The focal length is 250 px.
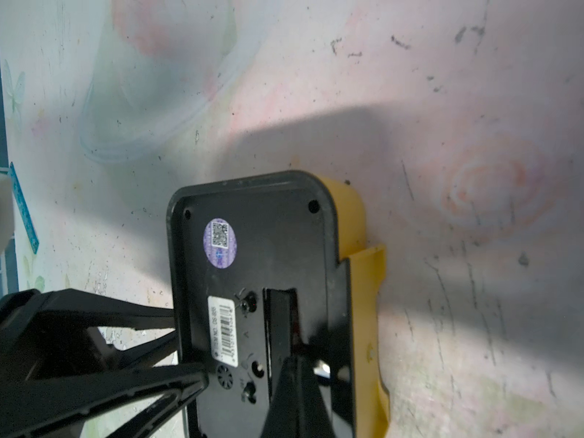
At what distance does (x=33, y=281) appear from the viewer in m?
0.414

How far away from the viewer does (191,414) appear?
135 mm

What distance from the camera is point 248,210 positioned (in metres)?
0.114

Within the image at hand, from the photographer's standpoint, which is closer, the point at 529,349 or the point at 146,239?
the point at 529,349

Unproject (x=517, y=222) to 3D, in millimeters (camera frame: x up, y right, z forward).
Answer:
(-1, 85, 93)

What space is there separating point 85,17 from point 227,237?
1.016 ft

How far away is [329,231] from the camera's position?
9.2 centimetres

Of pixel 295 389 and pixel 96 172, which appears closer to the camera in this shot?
pixel 295 389

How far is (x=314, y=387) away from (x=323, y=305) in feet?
0.097

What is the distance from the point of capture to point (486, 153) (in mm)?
97

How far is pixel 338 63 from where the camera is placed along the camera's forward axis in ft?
0.412

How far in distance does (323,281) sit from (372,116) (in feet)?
0.249

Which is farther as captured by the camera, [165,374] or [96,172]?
[96,172]

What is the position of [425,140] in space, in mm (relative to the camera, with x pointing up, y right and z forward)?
(31, 58, 108)

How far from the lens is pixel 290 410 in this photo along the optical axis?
6.7 centimetres

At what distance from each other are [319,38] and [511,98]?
0.089 metres

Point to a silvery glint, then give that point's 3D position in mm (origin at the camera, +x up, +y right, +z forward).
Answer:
(322, 368), at (-57, 13, 100)

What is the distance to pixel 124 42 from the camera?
8.91 inches
